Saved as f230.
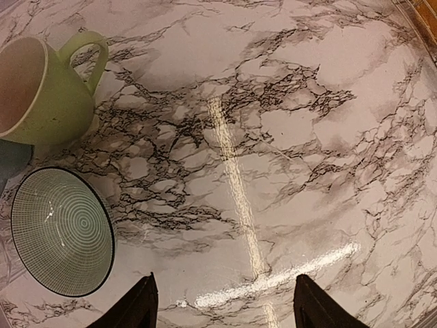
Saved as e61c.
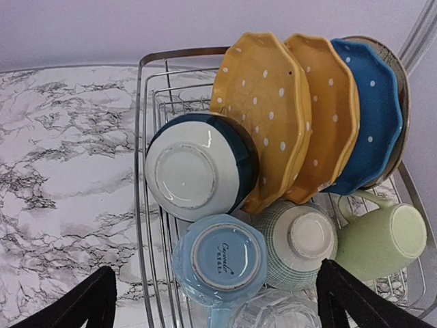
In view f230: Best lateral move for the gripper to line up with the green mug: left.
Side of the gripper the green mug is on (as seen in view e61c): right
